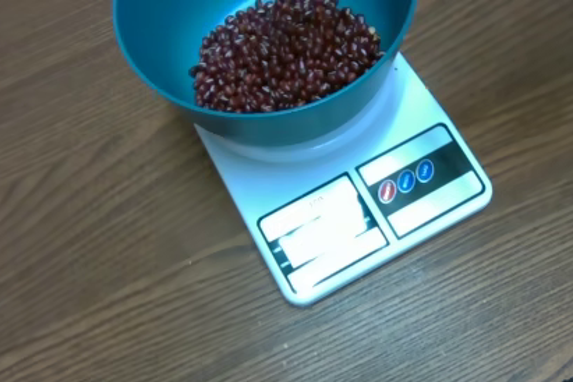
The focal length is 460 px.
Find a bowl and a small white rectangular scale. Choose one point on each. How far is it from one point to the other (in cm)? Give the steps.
Bowl: pixel (163, 27), depth: about 28.1 cm
Small white rectangular scale: pixel (346, 195), depth: about 29.3 cm
Gap in the image plane: about 15.5 cm
Depth gap = 29.3 - 28.1 = 1.2 cm
Distance = sqrt(gap in the image plane^2 + depth gap^2) = sqrt(15.5^2 + 1.2^2) = 15.5 cm
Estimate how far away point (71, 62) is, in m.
0.369
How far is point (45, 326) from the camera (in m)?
0.301
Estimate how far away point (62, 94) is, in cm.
36.0
